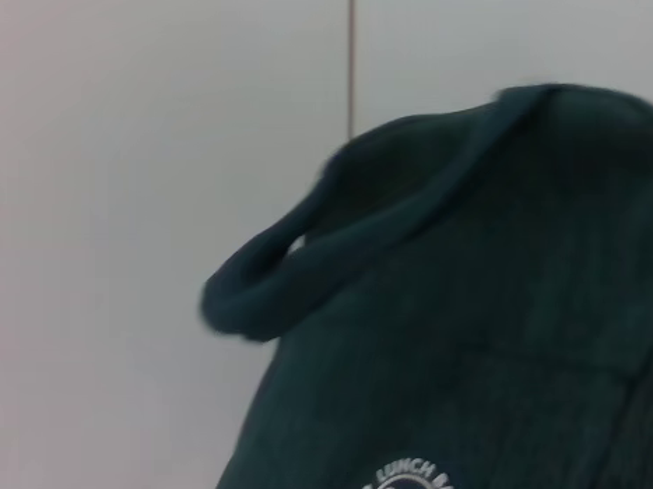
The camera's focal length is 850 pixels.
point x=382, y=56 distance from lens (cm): 56.8
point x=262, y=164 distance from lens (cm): 52.6
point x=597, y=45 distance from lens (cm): 68.1
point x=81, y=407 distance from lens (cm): 47.8
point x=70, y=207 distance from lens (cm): 46.7
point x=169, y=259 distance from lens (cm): 49.8
